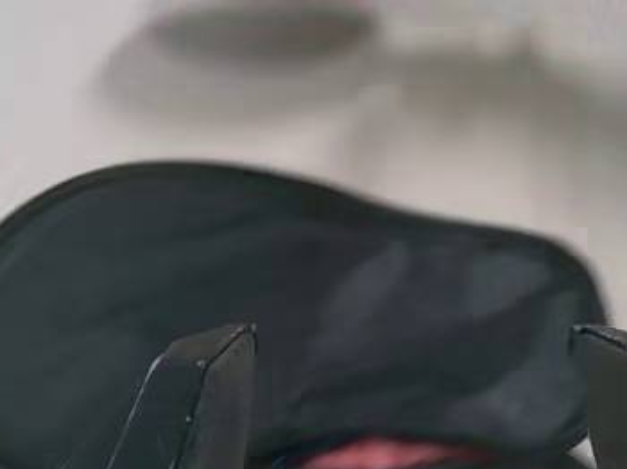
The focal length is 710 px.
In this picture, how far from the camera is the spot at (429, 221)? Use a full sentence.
From where the picture was taken, the spot at (429, 221) is about 29.4 cm away.
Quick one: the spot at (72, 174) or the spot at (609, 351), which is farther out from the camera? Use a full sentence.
Comparing the spot at (609, 351) with the spot at (72, 174), the object at greater depth is the spot at (72, 174).
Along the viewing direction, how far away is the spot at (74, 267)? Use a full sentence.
Seen from the camera, the spot at (74, 267) lies at a depth of 30.0 cm.
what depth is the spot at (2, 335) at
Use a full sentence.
The range from the camera to the spot at (2, 335) is 28.0 cm.
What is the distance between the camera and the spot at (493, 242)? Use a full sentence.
The distance between the lens and the spot at (493, 242) is 27.5 cm.
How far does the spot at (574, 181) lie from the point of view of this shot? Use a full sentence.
In camera coordinates, the spot at (574, 181) has a depth of 31.8 cm.
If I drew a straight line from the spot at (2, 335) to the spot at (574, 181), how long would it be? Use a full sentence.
Going straight from the spot at (2, 335) to the spot at (574, 181) covers 25.1 cm.
